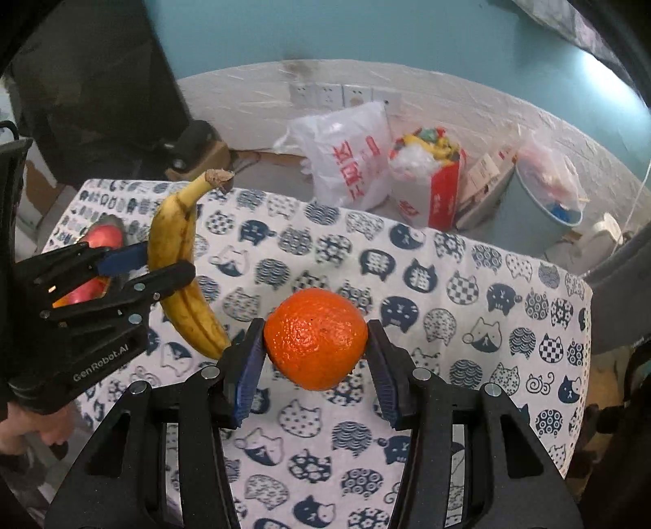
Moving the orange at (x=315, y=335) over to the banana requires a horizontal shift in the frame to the left.
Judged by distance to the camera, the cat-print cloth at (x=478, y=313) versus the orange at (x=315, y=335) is farther.
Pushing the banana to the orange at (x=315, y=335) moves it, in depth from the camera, closer
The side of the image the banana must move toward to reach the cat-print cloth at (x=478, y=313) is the right.
